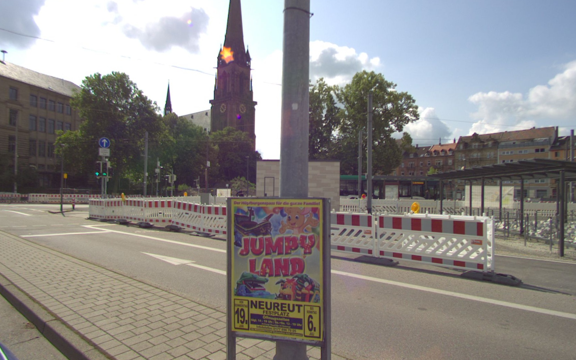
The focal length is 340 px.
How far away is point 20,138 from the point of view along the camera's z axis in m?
57.2

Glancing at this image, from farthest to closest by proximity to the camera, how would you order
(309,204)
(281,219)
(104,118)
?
1. (104,118)
2. (309,204)
3. (281,219)

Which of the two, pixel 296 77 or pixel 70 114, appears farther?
pixel 70 114

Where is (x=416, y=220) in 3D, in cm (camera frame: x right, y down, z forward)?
(709, 219, 1929)

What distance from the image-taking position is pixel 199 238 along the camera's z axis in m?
11.4

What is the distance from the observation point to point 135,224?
17247 millimetres

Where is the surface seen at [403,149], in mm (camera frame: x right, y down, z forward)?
(18797, -4854, 56675)

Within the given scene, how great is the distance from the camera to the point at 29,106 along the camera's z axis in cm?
5871

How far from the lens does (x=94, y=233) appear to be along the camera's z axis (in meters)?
12.0

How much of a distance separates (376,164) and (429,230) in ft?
155

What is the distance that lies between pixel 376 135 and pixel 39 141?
59.7 m

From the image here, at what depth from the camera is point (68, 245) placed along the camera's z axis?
875 cm

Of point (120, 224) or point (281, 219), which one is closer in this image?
point (281, 219)

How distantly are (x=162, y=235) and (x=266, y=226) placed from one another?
469cm

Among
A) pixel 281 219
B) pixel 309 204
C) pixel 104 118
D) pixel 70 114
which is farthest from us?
pixel 70 114

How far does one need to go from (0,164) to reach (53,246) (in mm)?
54188

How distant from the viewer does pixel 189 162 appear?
206ft

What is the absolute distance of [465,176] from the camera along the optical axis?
1593cm

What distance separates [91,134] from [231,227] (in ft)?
157

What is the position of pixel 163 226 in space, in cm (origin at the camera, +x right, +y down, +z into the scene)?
(-602, 216, 1628)

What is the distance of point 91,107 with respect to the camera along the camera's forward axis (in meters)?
50.7

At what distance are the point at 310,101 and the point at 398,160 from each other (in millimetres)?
53693

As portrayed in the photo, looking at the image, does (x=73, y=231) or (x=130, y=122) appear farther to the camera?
(x=130, y=122)
